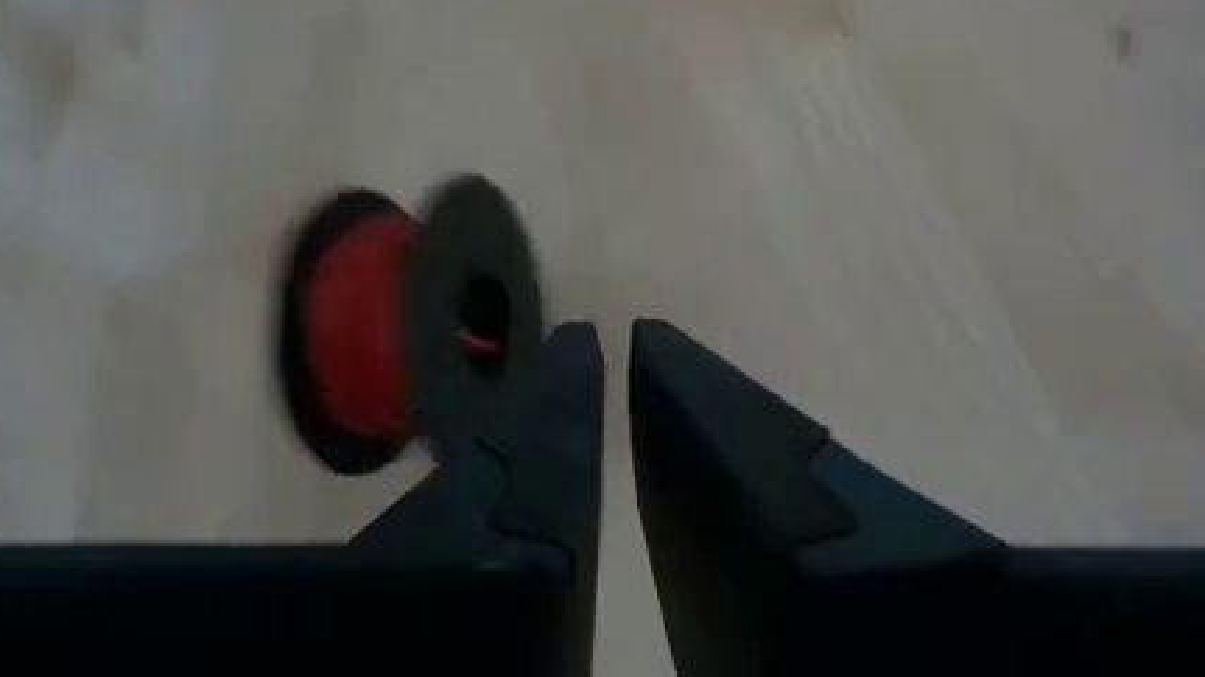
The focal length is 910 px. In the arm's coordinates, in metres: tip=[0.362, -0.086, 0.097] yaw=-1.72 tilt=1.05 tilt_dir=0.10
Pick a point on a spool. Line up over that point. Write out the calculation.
Spool: at (381, 328)
Going straight down, the gripper lands at: (770, 573)
Error right in the picture ≈ -0.063 m
Error up in the picture ≈ 0.040 m
Picture right, in the arm's axes = (cos(yaw), sin(yaw)) = (cos(-1.72), sin(-1.72)) = (-0.149, -0.989)
Picture up, in the arm's axes = (-sin(yaw), cos(yaw)) = (0.989, -0.149)
Move = error right × picture right + error up × picture up = -0.063 × (-0.149, -0.989) + 0.040 × (0.989, -0.149) = (0.049, 0.056) m
New position = tip + move = (0.362, -0.086) + (0.049, 0.056) = (0.411, -0.030) m
Distance to move = √(0.049² + 0.056²) = 0.074 m
Already lined up (within 0.02 m)? 0.074 ≥ 0.02, so no
